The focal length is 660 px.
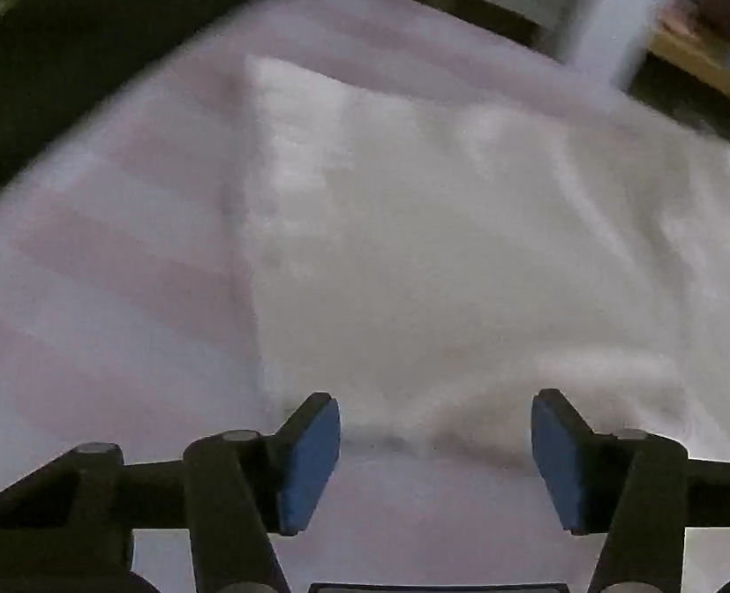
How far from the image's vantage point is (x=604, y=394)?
212 millimetres

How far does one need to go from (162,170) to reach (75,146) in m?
0.036

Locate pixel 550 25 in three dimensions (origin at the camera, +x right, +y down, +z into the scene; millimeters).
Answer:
(120, -179, 398)

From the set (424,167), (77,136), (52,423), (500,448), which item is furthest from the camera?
(424,167)

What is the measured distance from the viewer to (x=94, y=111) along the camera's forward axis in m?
0.236

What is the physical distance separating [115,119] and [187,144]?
0.106ft

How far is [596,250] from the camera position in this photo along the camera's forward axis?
10.16 inches

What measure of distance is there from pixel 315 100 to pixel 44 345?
6.18 inches

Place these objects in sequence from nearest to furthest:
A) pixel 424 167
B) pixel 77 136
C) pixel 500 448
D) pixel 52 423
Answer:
1. pixel 52 423
2. pixel 500 448
3. pixel 77 136
4. pixel 424 167

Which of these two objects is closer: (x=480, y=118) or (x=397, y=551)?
(x=397, y=551)

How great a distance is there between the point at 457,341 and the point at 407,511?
2.43 inches

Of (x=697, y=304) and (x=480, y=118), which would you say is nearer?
(x=697, y=304)

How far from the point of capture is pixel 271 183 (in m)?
0.237

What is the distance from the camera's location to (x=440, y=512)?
6.83 inches

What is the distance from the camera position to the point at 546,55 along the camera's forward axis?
1.272 ft

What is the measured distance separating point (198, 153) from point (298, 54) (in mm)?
88

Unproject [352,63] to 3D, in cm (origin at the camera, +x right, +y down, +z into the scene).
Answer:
(-0.7, -10.9, 29.9)

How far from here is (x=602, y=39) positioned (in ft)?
1.209

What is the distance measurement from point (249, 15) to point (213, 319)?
0.183m

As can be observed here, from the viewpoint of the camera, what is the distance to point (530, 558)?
0.556 ft

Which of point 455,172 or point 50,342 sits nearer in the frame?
point 50,342

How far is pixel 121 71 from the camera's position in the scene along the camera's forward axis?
249 millimetres

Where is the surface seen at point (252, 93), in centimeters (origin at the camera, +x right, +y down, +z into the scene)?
(-4.9, -8.5, 26.7)
